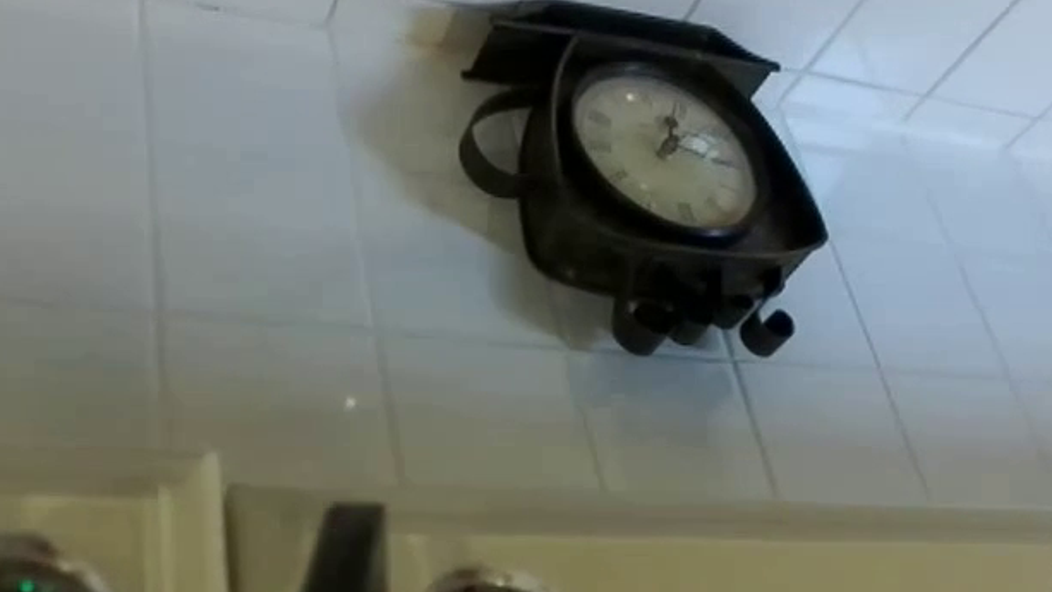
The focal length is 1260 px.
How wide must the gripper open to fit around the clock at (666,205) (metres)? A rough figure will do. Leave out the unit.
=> 0.22
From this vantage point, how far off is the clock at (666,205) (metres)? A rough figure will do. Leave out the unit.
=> 0.71
